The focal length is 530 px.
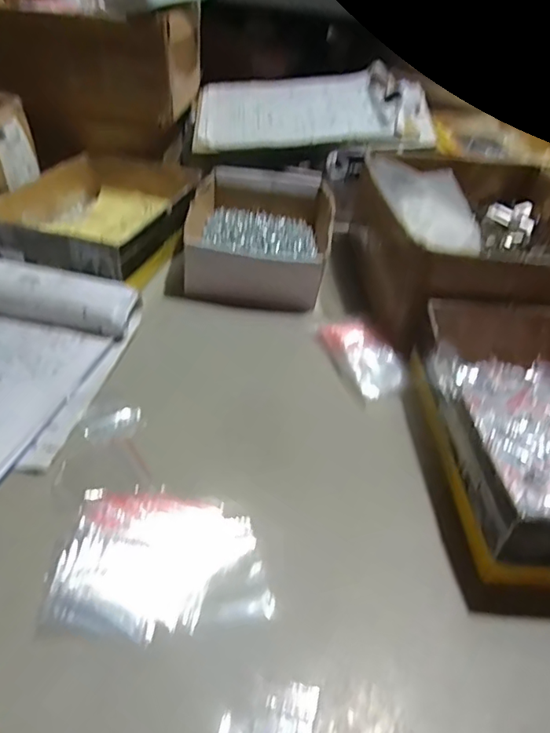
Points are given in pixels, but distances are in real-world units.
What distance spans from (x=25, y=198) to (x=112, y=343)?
24.8 centimetres

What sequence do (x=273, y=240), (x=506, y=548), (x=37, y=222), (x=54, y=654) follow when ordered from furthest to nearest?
(x=273, y=240) → (x=37, y=222) → (x=506, y=548) → (x=54, y=654)

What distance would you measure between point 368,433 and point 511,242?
414 millimetres

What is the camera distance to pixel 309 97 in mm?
860

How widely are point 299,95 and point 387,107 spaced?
0.154 metres

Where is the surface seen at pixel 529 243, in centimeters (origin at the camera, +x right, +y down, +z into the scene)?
(34.4, -16.6, 71.8)

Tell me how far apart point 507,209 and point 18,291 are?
2.086 feet

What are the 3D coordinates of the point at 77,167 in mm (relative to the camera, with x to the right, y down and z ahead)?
(-264, -266, 711)

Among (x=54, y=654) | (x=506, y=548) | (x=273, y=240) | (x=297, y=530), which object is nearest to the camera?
(x=54, y=654)

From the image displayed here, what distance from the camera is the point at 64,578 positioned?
32.8 cm

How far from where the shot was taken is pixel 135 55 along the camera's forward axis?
25.89 inches

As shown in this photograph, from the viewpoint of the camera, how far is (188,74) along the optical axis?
2.505 ft

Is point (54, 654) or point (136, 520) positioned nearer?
point (54, 654)

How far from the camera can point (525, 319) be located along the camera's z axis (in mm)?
526

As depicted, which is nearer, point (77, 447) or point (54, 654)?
point (54, 654)

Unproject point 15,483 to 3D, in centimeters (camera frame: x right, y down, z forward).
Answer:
(-18.6, 8.4, 38.2)

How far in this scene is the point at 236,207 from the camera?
758 mm

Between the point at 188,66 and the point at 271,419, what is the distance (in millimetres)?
564

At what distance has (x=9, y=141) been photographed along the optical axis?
59.3 cm

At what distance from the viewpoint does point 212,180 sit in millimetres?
733

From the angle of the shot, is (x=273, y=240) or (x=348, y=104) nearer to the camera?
(x=273, y=240)

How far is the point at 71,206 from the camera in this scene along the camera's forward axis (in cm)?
69.0

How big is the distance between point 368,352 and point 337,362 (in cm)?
3.4
